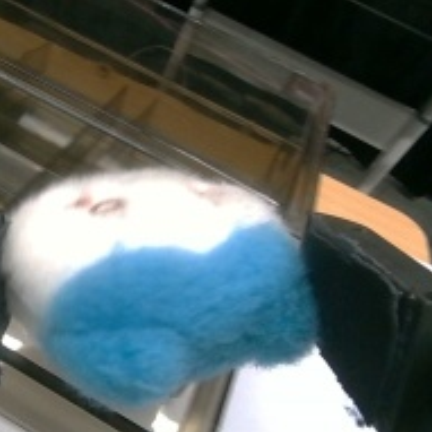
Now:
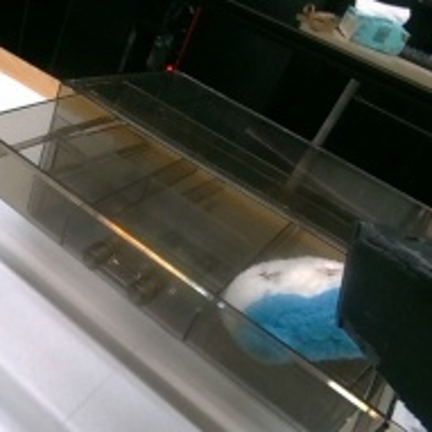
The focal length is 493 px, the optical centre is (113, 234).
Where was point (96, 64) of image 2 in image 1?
out of view
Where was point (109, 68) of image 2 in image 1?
out of view
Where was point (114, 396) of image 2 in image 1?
out of view
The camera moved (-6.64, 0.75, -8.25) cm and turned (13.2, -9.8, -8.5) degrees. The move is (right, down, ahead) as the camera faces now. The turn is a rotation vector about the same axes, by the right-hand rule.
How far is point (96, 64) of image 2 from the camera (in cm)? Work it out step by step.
In image 1: out of view, so can't triangulate
Depth by eye ≈ 166.8 cm
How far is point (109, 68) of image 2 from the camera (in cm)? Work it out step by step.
In image 1: out of view, so can't triangulate
Depth by eye ≈ 171.6 cm
